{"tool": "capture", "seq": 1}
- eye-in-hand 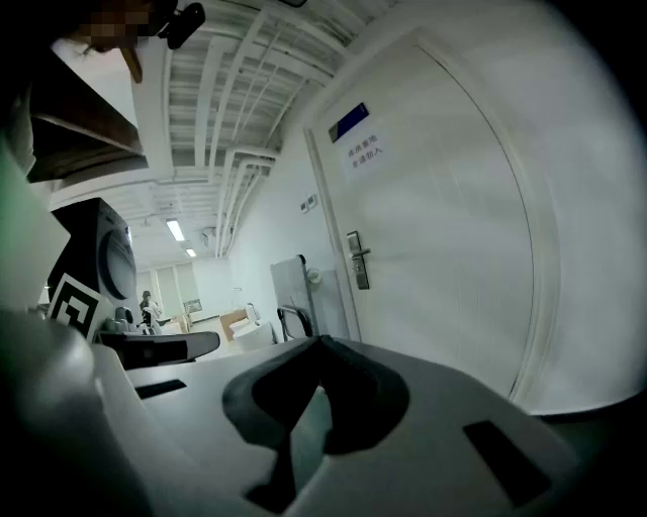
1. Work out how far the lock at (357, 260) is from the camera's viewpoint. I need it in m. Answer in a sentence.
It's 0.83 m away.
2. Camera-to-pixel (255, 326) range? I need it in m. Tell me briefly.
Looks like 2.29 m.
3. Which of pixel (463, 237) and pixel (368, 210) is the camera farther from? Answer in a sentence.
The more distant is pixel (368, 210).
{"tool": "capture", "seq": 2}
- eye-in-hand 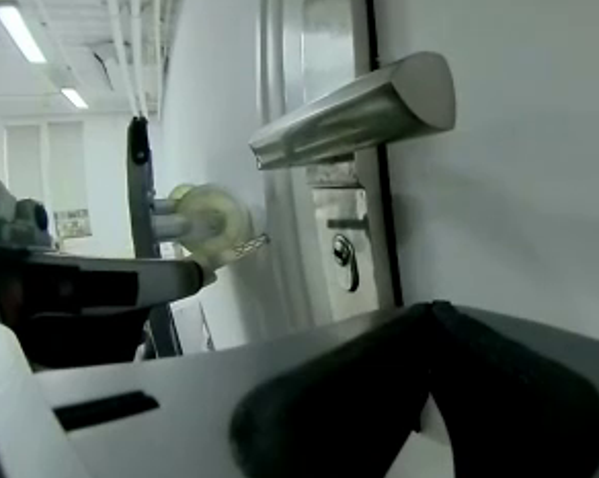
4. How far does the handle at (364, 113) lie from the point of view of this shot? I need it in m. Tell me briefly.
Around 0.08 m.
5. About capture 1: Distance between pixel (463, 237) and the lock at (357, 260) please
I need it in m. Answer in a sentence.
That's roughly 0.51 m.
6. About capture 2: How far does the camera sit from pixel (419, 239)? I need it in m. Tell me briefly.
Roughly 0.16 m.
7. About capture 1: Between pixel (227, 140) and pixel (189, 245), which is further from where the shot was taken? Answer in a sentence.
Pixel (189, 245), it's more distant.
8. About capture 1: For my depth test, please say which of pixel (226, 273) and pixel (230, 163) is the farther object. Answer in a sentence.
Pixel (226, 273) sits farther back.
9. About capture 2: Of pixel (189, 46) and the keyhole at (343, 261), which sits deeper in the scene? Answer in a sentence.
Pixel (189, 46) is the farther one.
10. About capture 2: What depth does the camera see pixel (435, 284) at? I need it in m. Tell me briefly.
0.16 m or so.
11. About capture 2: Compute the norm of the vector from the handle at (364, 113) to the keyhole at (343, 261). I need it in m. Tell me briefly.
Somewhere around 0.14 m.
